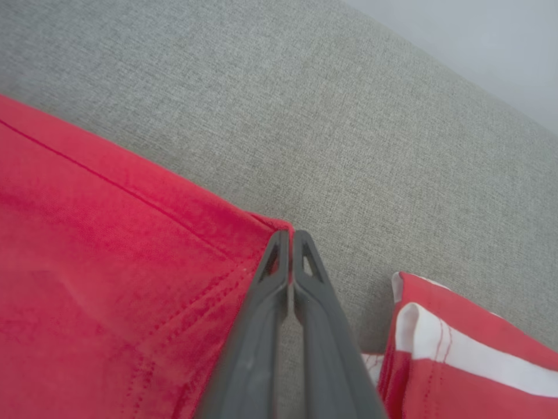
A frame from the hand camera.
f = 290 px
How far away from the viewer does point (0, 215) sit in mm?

117

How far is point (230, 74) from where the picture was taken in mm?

154

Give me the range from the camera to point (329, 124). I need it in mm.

160

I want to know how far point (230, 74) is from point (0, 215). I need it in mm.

119

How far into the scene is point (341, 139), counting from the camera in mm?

159

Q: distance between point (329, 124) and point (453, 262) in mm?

106

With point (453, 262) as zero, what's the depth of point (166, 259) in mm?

-34

